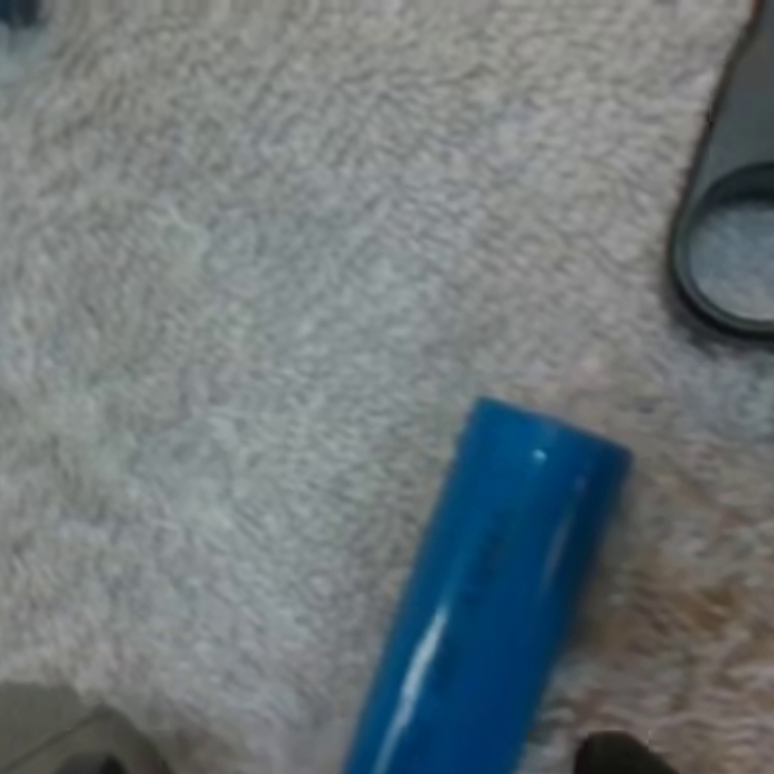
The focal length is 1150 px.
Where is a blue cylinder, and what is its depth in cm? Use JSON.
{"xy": [535, 483], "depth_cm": 12.1}
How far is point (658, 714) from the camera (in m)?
0.133
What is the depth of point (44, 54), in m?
0.149
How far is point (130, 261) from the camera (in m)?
0.147
